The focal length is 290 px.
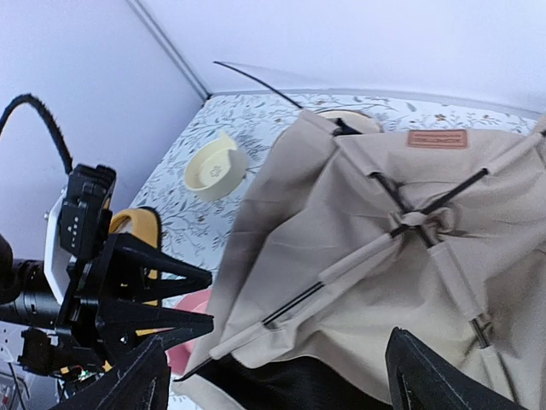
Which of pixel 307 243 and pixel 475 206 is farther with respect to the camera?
pixel 307 243

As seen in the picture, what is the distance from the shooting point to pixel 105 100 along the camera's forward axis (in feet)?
2.002

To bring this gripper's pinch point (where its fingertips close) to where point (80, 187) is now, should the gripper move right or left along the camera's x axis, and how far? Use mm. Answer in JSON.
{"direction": "left", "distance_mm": 103}

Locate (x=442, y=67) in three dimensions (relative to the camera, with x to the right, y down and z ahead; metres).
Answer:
(0.278, -0.224, 0.392)

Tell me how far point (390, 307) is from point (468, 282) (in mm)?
76

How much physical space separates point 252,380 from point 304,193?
22.7 centimetres

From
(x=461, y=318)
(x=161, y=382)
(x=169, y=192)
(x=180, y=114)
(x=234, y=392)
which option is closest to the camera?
(x=161, y=382)

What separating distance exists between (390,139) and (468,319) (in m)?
0.195

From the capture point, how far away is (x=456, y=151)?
24.3 centimetres

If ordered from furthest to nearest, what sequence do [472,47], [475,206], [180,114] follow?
[180,114], [472,47], [475,206]

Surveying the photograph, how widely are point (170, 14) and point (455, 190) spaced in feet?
2.365

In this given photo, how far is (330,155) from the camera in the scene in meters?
0.334

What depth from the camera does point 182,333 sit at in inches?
7.14

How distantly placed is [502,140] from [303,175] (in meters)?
0.228

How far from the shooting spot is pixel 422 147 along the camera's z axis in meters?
0.265

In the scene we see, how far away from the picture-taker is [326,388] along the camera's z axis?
0.227 m

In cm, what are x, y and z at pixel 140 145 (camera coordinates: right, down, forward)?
(-36.4, -15.6, 72.2)

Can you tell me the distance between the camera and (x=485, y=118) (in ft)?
1.192

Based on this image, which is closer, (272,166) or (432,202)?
(432,202)

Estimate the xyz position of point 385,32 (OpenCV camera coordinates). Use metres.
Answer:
(0.182, -0.281, 0.398)

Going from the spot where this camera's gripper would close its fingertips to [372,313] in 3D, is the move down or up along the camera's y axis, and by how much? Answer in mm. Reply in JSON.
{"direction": "down", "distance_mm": 51}

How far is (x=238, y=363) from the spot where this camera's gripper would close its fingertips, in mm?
223

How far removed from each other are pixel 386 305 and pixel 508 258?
120 millimetres

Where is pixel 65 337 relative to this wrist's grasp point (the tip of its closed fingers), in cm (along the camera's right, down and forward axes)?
(-13.1, 3.1, 4.1)

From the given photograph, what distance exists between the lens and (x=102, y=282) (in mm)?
167

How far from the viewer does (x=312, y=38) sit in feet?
1.593

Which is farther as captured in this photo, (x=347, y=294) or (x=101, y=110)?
(x=101, y=110)
